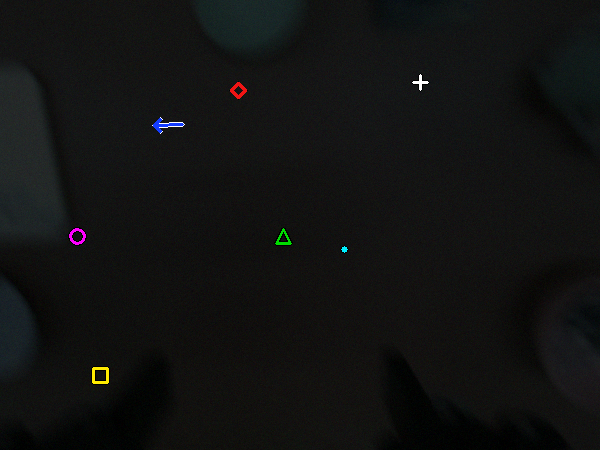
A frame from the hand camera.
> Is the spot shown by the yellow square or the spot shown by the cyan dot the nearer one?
the spot shown by the cyan dot
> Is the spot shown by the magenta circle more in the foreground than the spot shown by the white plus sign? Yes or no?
no
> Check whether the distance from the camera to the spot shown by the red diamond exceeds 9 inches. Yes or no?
yes
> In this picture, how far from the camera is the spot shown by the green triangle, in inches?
22 inches
